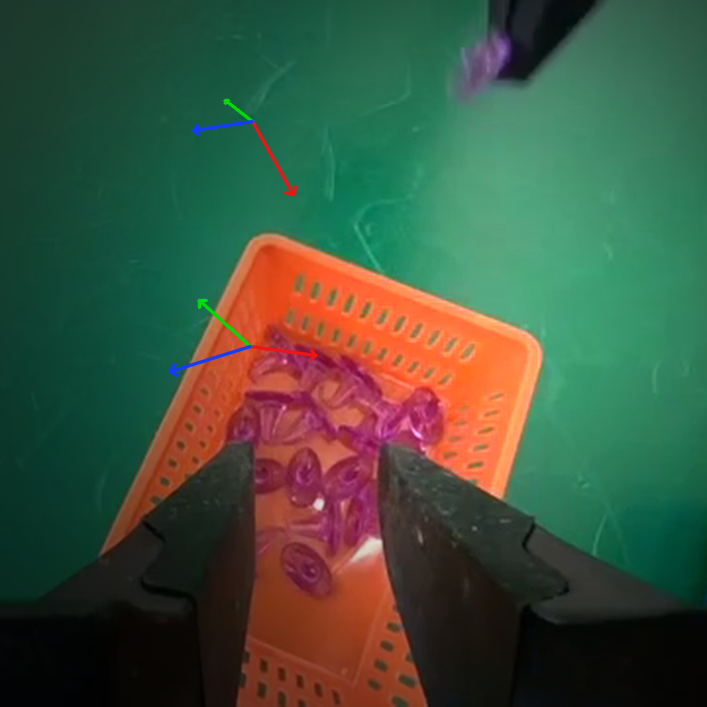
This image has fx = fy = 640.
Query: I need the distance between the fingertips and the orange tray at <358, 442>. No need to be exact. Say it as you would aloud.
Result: one hundred sixty-two millimetres
